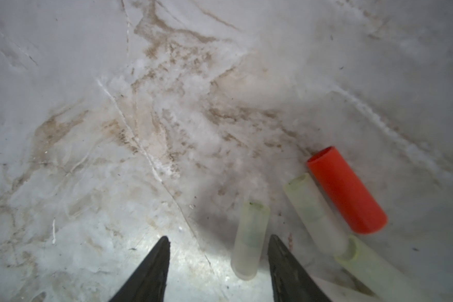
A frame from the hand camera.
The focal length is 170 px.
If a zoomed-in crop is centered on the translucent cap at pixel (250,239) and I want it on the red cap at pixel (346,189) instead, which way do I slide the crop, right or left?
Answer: right
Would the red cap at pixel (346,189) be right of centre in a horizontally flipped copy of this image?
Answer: no
